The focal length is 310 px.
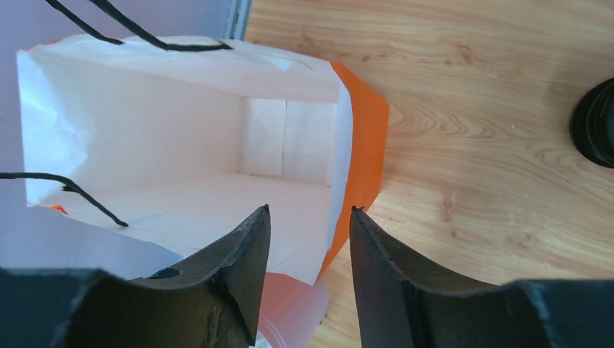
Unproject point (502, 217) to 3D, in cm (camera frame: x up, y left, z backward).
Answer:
(-4.6, -22.0, -36.0)

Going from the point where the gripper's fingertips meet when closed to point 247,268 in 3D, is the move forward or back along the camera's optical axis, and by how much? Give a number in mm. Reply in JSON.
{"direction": "back", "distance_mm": 57}

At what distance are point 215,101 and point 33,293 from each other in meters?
0.365

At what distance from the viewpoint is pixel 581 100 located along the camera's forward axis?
30.9 centimetres

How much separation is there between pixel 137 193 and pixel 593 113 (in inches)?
16.67

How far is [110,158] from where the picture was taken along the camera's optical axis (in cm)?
26.2

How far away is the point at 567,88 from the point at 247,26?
39.7cm

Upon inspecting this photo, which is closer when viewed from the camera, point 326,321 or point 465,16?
point 465,16

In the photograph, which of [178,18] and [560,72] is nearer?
[560,72]

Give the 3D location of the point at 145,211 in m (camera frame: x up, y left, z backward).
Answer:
(-0.028, 0.139, -0.259)

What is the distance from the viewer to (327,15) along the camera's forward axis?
0.403m

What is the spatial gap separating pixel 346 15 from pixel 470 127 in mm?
206

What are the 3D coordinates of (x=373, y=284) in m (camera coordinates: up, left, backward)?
(-0.032, -0.018, -0.093)

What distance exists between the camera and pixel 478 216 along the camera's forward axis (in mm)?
368

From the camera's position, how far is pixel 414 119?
1.250 feet

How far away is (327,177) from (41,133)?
0.969ft

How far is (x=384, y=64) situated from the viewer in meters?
0.386

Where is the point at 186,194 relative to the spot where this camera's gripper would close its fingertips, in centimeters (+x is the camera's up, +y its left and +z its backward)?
(0.0, 12.5, -16.3)

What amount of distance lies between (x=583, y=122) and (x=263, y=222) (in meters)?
0.332

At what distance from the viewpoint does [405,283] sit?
0.216ft

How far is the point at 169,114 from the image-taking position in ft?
1.014

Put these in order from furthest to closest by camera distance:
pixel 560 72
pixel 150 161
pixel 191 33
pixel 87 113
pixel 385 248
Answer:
1. pixel 191 33
2. pixel 560 72
3. pixel 150 161
4. pixel 87 113
5. pixel 385 248

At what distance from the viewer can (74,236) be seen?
0.371 metres

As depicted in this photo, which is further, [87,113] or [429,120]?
[429,120]

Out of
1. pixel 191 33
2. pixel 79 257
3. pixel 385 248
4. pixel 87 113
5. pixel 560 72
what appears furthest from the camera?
pixel 191 33

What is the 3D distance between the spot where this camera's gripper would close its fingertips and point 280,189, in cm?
23.3

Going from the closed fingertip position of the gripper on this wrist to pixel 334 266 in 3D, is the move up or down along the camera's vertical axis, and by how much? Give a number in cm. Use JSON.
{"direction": "down", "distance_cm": 10.6}
